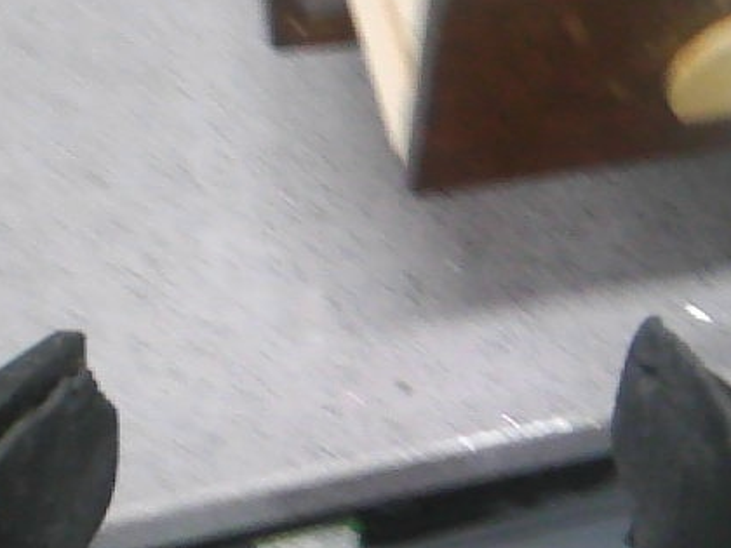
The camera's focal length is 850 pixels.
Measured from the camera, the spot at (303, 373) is 30cm away.
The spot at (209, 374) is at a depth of 30cm.
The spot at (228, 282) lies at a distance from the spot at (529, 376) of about 11cm.
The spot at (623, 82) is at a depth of 18cm.
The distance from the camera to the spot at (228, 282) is 32cm.
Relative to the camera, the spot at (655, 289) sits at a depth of 32cm.
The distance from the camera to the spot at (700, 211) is 34cm.
